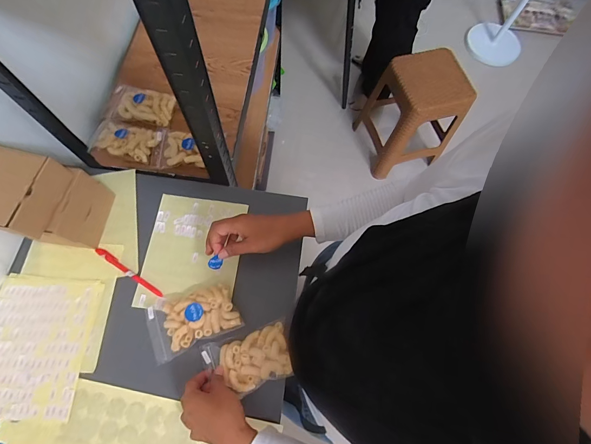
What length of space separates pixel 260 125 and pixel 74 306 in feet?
2.73

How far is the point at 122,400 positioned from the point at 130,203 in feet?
1.06

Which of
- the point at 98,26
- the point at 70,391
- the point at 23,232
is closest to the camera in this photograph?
the point at 23,232

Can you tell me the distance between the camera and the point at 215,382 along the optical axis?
45.4 cm

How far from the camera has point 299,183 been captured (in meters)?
2.10

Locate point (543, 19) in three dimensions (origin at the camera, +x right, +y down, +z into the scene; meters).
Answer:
(1.453, -1.184, 1.850)

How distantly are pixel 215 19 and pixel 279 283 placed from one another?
642 millimetres

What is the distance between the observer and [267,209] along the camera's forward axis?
0.60 metres

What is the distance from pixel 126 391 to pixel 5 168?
1.237ft

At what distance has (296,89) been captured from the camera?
1.63 m

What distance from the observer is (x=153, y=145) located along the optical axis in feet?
2.04

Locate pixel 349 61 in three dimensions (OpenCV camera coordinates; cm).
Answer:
(28.5, -84.6, 167.0)

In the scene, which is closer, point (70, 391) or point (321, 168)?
point (70, 391)

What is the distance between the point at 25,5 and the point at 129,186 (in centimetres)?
37.7

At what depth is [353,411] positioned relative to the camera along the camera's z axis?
23.7 cm

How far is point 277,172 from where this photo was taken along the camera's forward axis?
2026 millimetres

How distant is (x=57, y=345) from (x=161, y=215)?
25.9cm

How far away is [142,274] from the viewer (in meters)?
0.54

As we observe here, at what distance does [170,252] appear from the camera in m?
0.56

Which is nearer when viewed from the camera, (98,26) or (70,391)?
(70,391)

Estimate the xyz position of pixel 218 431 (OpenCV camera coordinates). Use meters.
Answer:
(-0.094, 0.256, 0.386)

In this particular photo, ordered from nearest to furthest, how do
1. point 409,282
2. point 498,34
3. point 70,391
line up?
point 409,282 → point 70,391 → point 498,34

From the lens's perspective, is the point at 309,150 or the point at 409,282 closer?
the point at 409,282
